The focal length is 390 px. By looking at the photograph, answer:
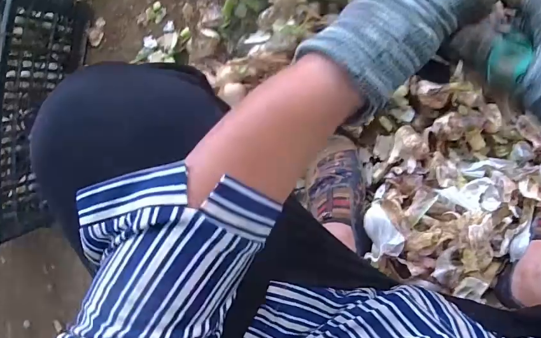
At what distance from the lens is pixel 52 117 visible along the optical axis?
241 millimetres

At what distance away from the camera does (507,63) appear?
178 mm

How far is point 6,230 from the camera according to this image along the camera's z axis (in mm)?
554

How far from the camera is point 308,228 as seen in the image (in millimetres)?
330

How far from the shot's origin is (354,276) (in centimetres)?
31.8

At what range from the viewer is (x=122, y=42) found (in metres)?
0.69

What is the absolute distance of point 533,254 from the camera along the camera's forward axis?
442 mm

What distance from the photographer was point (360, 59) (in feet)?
0.61
